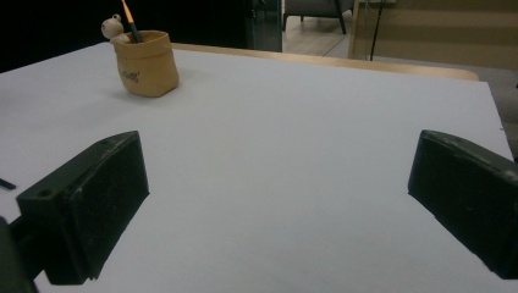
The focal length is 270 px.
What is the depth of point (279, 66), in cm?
45.2
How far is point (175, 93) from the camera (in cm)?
39.2
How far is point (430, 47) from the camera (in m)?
1.33
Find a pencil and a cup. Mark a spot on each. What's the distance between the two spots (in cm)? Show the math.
Pencil: at (132, 23), depth ~ 38.2 cm
Cup: at (148, 71), depth ~ 36.0 cm
Difference across the image ~ 8.2 cm
Depth difference = 38.2 - 36.0 = 2.2 cm
Total distance = sqrt(difference across the image**2 + depth difference**2) = sqrt(8.2**2 + 2.2**2) = 8.5 cm
